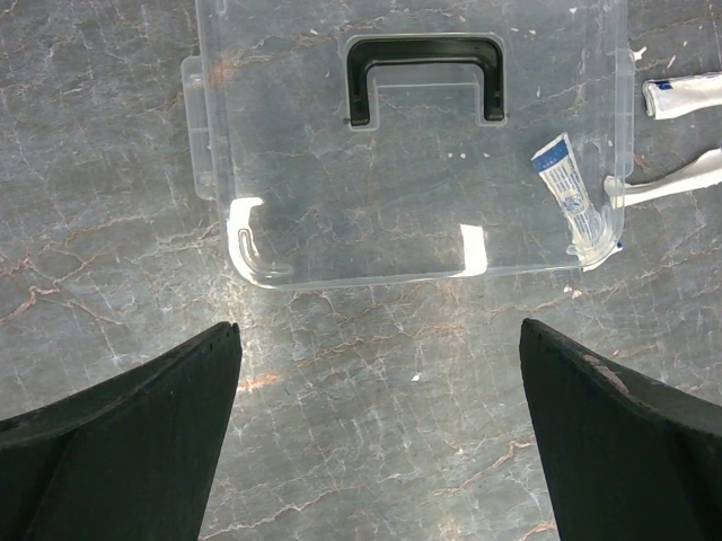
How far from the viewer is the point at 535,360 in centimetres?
13.0

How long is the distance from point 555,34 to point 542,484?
0.907ft

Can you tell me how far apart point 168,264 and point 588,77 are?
25.6 centimetres

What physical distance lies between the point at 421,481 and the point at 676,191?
238 mm

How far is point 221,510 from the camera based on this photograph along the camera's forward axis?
293 mm

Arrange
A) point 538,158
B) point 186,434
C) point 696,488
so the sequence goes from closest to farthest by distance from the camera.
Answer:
point 696,488 → point 186,434 → point 538,158

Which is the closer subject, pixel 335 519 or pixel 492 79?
pixel 492 79

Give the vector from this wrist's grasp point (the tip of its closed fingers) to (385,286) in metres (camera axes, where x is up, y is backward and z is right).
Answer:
(0.010, -0.131, 0.009)

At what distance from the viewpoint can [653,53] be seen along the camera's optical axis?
272mm

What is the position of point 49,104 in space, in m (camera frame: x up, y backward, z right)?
(0.083, -0.248, -0.154)

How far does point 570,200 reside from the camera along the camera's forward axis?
280 mm

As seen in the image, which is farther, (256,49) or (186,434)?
(256,49)

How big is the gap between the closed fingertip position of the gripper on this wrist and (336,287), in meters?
0.130

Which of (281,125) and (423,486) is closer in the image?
(281,125)

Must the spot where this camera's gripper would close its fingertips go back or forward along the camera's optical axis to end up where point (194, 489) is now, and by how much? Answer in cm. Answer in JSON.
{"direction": "back", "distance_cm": 3.5}

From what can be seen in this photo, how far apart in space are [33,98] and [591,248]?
12.28 inches

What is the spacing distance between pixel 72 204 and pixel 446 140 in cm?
20.0

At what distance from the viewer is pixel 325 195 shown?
0.268m

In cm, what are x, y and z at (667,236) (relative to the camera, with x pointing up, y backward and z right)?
(2.1, -29.2, 19.1)

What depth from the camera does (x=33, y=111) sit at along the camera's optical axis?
248 mm

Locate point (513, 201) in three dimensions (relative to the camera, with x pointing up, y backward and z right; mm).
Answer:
(40, -279, 89)

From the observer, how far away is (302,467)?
29.4 cm

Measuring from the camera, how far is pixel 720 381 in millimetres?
314

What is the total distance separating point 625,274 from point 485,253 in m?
0.093

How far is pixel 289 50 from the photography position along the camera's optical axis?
0.254 m

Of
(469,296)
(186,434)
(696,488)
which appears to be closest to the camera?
(696,488)

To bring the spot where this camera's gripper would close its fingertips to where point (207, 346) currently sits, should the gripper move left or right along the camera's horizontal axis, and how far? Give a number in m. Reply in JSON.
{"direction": "left", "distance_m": 0.043}
